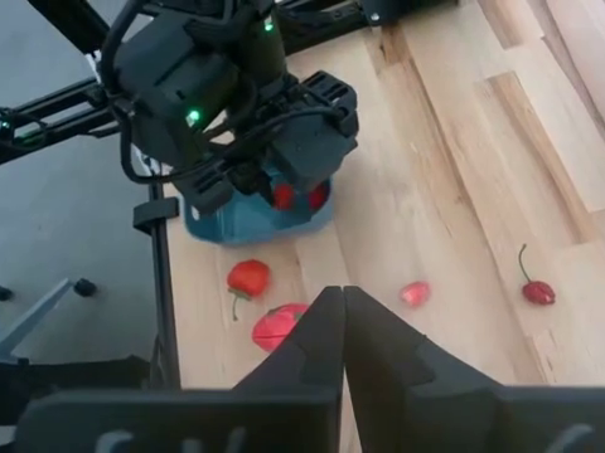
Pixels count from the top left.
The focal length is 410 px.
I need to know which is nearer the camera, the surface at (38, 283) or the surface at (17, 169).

the surface at (38, 283)

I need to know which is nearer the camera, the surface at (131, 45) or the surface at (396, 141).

the surface at (131, 45)

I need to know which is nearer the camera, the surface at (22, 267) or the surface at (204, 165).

the surface at (204, 165)

